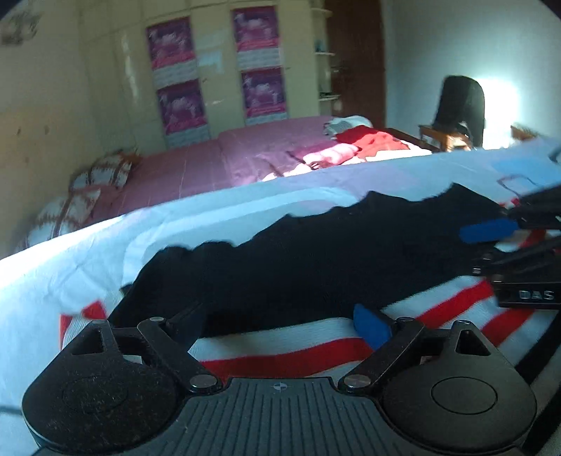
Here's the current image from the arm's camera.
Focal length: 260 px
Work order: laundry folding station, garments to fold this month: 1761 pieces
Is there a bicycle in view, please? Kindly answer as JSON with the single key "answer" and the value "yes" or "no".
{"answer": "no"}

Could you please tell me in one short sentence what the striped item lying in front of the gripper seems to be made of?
It seems to be made of soft fabric.

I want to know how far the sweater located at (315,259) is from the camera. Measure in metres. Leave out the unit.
0.20

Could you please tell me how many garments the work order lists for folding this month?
1761 pieces

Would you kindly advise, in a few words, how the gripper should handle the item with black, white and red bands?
Pinch an edge and lift gently.

